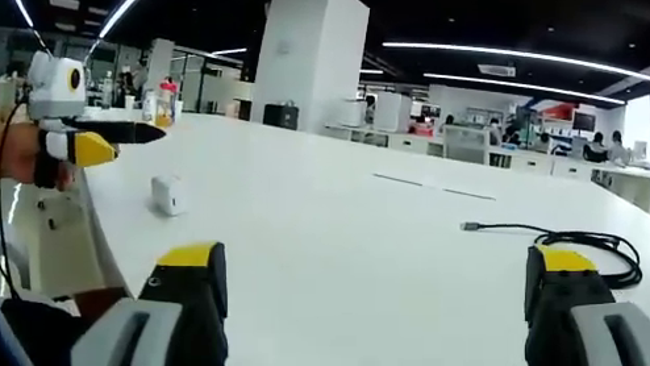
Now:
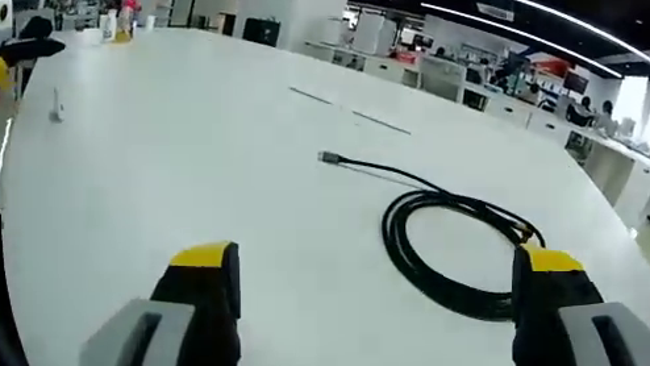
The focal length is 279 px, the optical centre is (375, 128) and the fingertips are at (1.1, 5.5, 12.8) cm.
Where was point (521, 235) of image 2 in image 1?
[612, 245]
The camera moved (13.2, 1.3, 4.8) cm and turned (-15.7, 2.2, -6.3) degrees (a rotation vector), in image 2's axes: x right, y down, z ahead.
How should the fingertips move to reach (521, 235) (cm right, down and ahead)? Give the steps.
In image 1: (612, 245)
Lens distortion: too large to triangulate
Depth by eye ≈ 29.9 cm
Right of the camera ≈ 18.5 cm
Down from the camera ≈ 13.5 cm
From the fingertips = (right, down, depth) - fingertips = (18.5, 13.5, 29.9) - (1.1, 5.5, 12.8) = (17.4, 8.0, 17.1) cm
Would closing now pinch that exact spot? no
